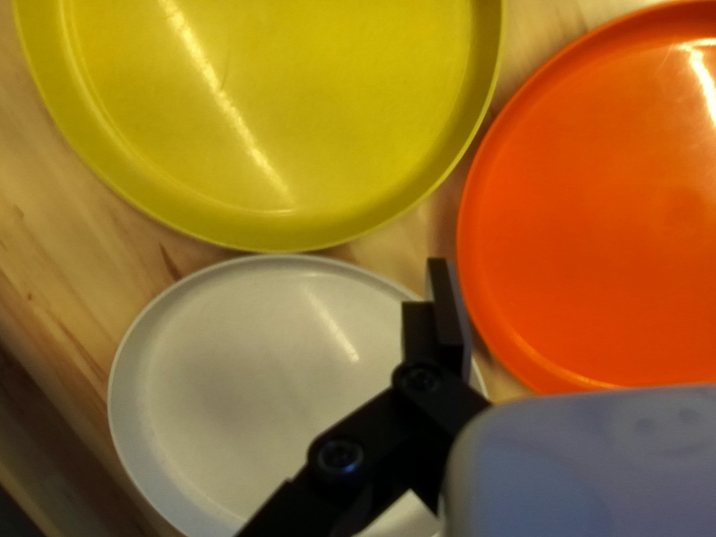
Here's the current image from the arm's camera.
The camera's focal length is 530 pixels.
Query: Pixel 592,380 and pixel 695,327: distance, in centimetres? Answer in a sentence.
Result: A string stretched from pixel 592,380 to pixel 695,327 would measure 7.0 cm.
Query: Pixel 583,92 and pixel 370,106: distance, in centimetres? Answer in a sentence.
Result: A string stretched from pixel 583,92 to pixel 370,106 would measure 11.8 cm.
Query: Pixel 415,377 and pixel 578,354: distance, in centimetres? Answer in a sentence.
Result: A string stretched from pixel 415,377 to pixel 578,354 would measure 26.7 cm.
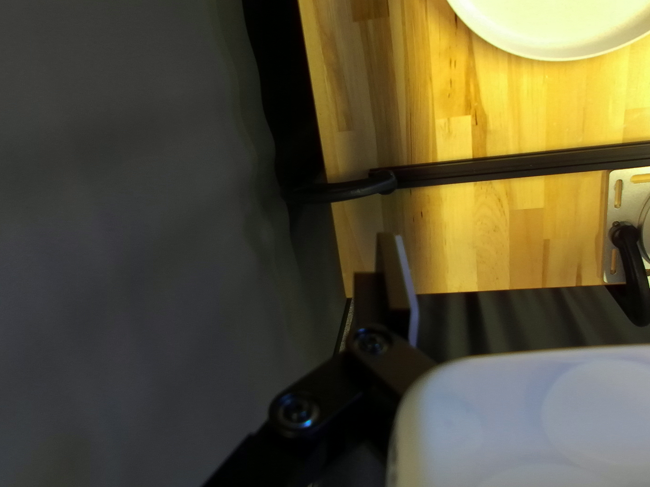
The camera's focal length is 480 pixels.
Query: Pixel 352,220 and pixel 196,446: distance, in centimetres? Answer in a sentence.
Result: A string stretched from pixel 352,220 to pixel 196,446 would measure 28.1 cm.
Query: Pixel 342,107 and pixel 344,268: distance, in centimetres? Answer in a sentence.
Result: A string stretched from pixel 342,107 to pixel 344,268 would measure 18.7 cm.
Query: Pixel 307,130 and pixel 24,338: distance, in centimetres? Answer in a sentence.
Result: A string stretched from pixel 307,130 to pixel 24,338 would measure 35.5 cm.
